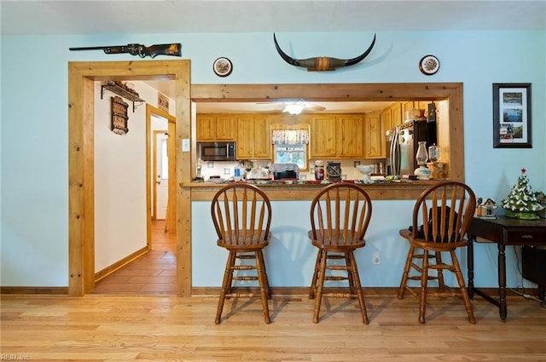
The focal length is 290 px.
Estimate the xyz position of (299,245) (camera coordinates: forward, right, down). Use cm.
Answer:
(251, 23, 57)

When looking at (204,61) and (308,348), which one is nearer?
(308,348)

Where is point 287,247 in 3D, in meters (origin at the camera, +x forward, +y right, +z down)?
(2.51, 0.13, 0.58)

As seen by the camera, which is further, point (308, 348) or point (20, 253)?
point (20, 253)

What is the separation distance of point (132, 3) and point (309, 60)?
139 cm

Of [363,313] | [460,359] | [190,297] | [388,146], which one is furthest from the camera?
[388,146]

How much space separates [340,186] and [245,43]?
1.55m

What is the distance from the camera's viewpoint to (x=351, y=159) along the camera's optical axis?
19.0ft

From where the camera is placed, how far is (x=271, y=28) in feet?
7.98

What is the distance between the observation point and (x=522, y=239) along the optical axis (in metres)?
1.93

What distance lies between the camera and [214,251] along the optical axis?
2521 millimetres

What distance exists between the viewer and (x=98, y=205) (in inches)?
117

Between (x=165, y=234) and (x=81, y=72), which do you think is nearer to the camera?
(x=81, y=72)

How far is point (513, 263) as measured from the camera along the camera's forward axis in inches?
98.2

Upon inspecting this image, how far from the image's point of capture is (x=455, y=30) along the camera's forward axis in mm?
2465

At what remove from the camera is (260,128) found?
18.4 ft

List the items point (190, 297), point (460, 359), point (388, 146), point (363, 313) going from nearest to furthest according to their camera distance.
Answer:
point (460, 359) < point (363, 313) < point (190, 297) < point (388, 146)

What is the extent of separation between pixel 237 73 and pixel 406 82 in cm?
147

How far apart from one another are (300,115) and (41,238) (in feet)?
14.7

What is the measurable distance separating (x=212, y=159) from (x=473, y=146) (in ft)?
13.7

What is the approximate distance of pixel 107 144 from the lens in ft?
10.1

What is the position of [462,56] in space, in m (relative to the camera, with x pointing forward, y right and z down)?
(2.49, 1.64, -1.08)

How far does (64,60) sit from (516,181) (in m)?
4.07
